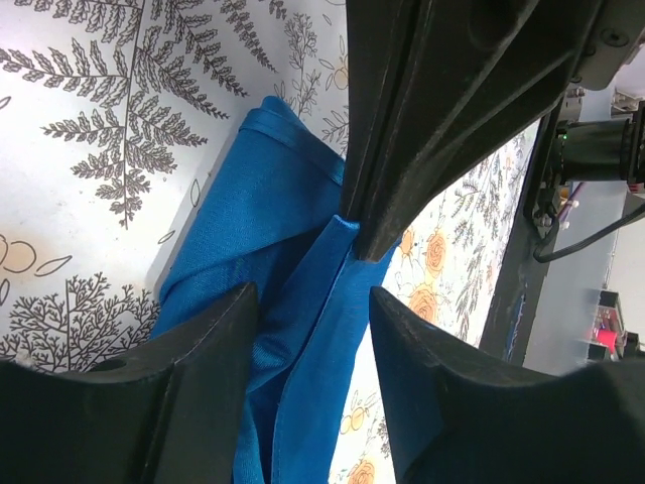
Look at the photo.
1. Along the viewing direction, how far away is the raised napkin @ x=267, y=193?
A: 7.7 inches B: 5.4 inches
B
2. From this vantage point, how far off is the surface at x=325, y=335?
A: 6.5 inches B: 13.2 inches C: 27.2 inches D: 3.2 inches
A
3. the depth at the surface at x=204, y=168?
A: 3.0 inches B: 5.4 inches
B
